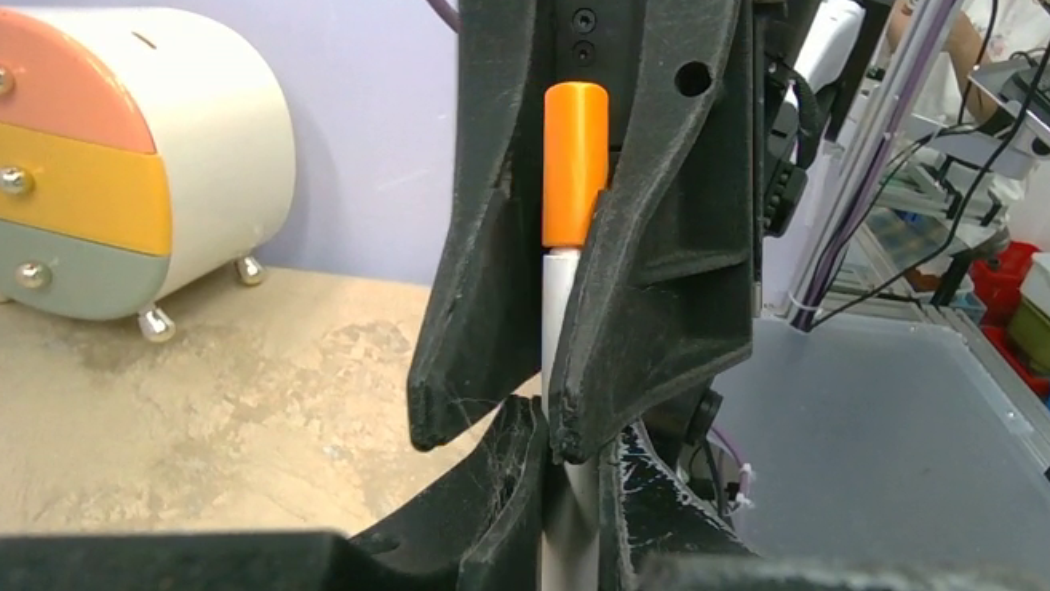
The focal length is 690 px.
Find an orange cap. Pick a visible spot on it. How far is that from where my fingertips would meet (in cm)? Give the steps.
Where the fingertips would meet: at (579, 407), depth ≈ 14.8 cm
Orange cap: at (577, 101), depth ≈ 12.7 cm
Ahead = object depth − fingertip depth = 12.7 − 14.8 = -2.1 cm
Right of the fingertips ≈ 0.1 cm
Down from the fingertips ≈ -6.0 cm
Straight-line distance = √(ahead² + right² + down²) = √((-2.1)² + 0.1² + (-6.0)²) = 6.4 cm
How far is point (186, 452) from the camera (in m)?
0.52
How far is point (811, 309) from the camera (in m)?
0.86
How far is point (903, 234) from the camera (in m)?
1.32
